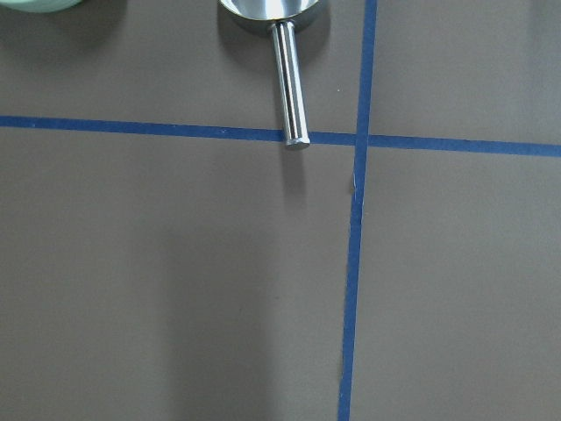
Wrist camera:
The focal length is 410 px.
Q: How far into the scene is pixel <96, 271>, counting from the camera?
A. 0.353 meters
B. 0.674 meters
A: A
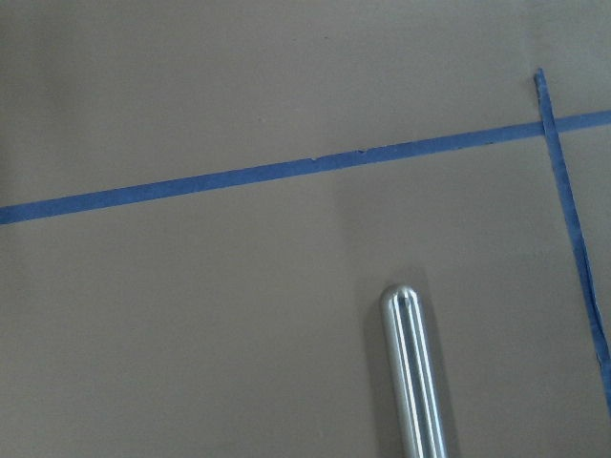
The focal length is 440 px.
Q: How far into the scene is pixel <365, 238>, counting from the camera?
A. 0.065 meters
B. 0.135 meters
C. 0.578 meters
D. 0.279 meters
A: D
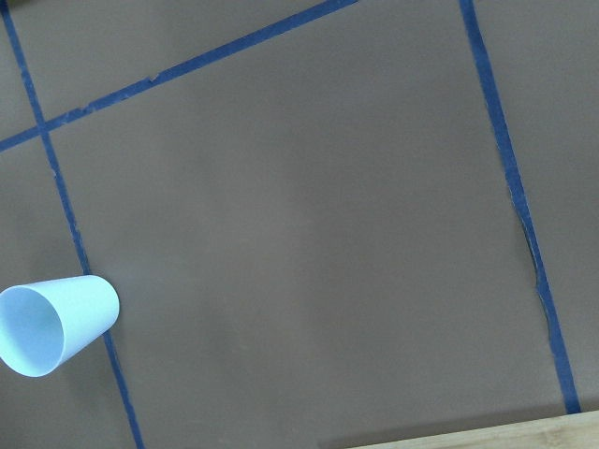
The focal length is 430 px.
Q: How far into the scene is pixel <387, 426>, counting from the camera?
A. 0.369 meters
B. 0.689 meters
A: A
